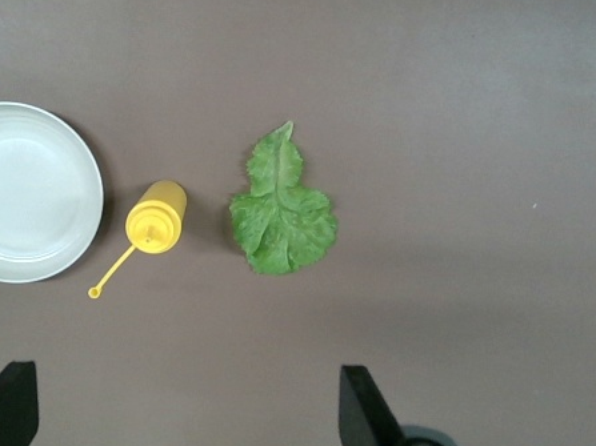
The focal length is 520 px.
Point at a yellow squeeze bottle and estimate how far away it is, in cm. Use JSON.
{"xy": [154, 221], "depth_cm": 43.5}
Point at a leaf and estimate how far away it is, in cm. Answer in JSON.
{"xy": [284, 221], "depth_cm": 57.5}
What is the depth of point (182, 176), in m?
0.581
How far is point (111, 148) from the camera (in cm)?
57.4
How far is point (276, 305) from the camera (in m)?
0.606
